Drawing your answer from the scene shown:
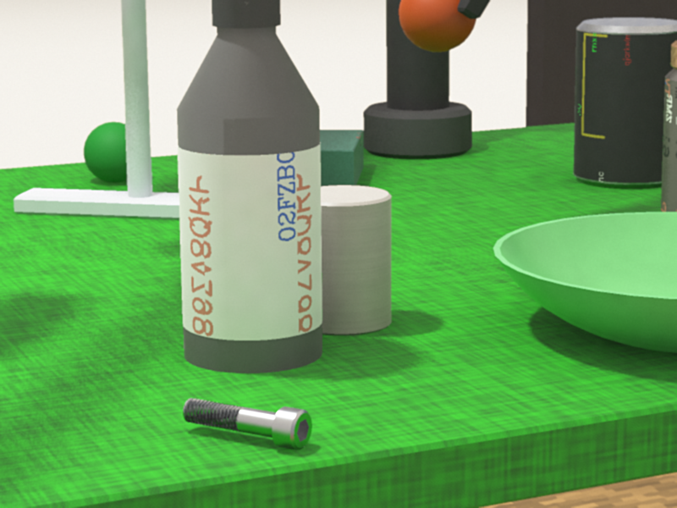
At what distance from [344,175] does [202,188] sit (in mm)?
429

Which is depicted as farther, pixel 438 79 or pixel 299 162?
pixel 438 79

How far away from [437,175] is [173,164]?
0.661 feet

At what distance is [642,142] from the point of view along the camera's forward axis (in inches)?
45.32

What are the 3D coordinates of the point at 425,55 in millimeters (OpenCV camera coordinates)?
(65, -149, 1284)

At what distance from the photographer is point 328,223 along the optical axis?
79.5 centimetres

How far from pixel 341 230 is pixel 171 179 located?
0.44 meters

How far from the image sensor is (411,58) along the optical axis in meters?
1.28

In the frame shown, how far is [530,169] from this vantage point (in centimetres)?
124.0

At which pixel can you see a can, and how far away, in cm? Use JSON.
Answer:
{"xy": [621, 101], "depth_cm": 114.6}

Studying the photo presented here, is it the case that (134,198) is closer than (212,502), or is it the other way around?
(212,502)

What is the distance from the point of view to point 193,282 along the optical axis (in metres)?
0.75

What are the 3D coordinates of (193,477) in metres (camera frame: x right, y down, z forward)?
(-0.053, 0.081, 0.623)

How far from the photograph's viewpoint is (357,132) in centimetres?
123.3

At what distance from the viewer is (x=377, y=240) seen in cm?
80.3

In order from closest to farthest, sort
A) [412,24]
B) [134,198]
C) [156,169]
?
[412,24] < [134,198] < [156,169]

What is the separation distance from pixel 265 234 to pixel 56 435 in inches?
5.12

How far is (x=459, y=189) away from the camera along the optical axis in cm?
116.8

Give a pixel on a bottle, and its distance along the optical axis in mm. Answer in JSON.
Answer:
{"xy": [250, 201], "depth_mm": 732}
